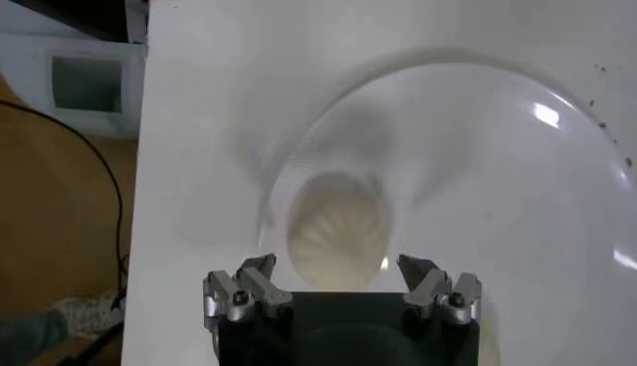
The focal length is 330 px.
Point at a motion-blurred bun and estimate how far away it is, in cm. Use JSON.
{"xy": [335, 232], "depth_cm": 28.1}
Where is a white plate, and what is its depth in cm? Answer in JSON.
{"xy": [518, 190], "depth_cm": 28.1}
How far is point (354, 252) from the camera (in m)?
0.28
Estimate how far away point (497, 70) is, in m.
0.27
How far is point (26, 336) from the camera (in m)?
0.81
